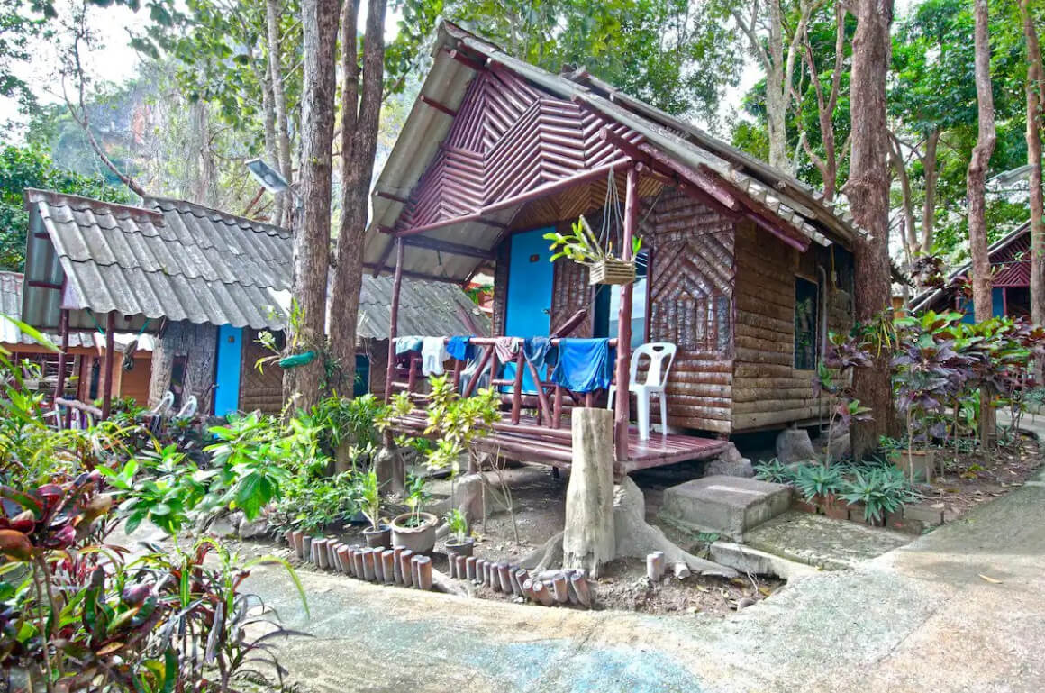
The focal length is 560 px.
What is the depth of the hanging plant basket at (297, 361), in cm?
623.4
